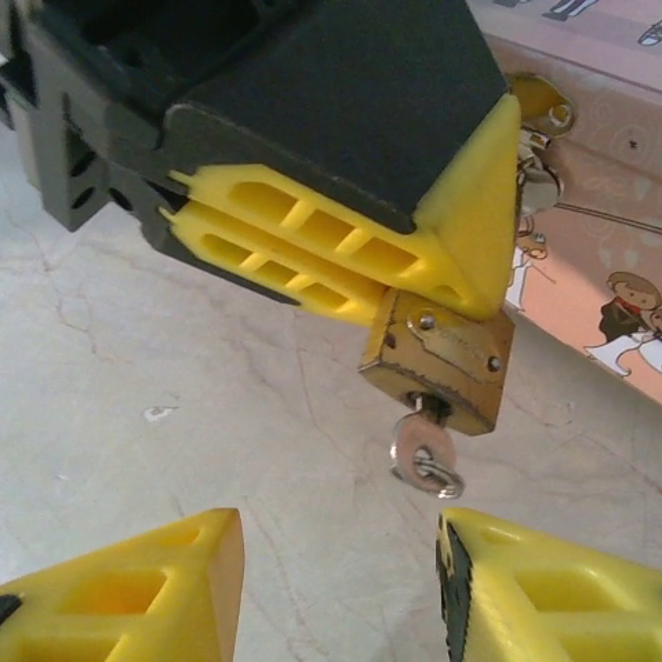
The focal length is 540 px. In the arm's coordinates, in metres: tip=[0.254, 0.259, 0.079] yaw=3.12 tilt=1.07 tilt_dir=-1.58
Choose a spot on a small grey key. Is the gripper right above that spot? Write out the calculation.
Small grey key: pixel (421, 453)
Where the gripper would land: (345, 602)
Error right in the picture ≈ 0.016 m
Error up in the picture ≈ 0.015 m
Picture right, in the arm's axes = (cos(yaw), sin(yaw)) = (cos(3.12), sin(3.12)) = (-1.000, 0.022)
Picture up, in the arm's axes = (-sin(yaw), cos(yaw)) = (-0.022, -1.000)
Move = error right × picture right + error up × picture up = 0.016 × (-1.000, 0.022) + 0.015 × (-0.022, -1.000) = (-0.016, -0.015) m
New position = tip + move = (0.254, 0.259) + (-0.016, -0.015) = (0.238, 0.244) m
Distance to move = √((-0.016)² + (-0.015)²) = 0.022 m
Lined up (within 0.02 m)? 0.022 ≥ 0.02, so no
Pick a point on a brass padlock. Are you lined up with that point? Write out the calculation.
Brass padlock: pixel (440, 366)
Where the gripper would land: (345, 602)
Error right in the picture ≈ 0.019 m
Error up in the picture ≈ 0.028 m
Picture right, in the arm's axes = (cos(yaw), sin(yaw)) = (cos(3.12), sin(3.12)) = (-1.000, 0.022)
Picture up, in the arm's axes = (-sin(yaw), cos(yaw)) = (-0.022, -1.000)
Move = error right × picture right + error up × picture up = 0.019 × (-1.000, 0.022) + 0.028 × (-0.022, -1.000) = (-0.020, -0.028) m
New position = tip + move = (0.254, 0.259) + (-0.020, -0.028) = (0.234, 0.231) m
Distance to move = √((-0.020)² + (-0.028)²) = 0.034 m
Lined up (within 0.02 m)? 0.034 ≥ 0.02, so no
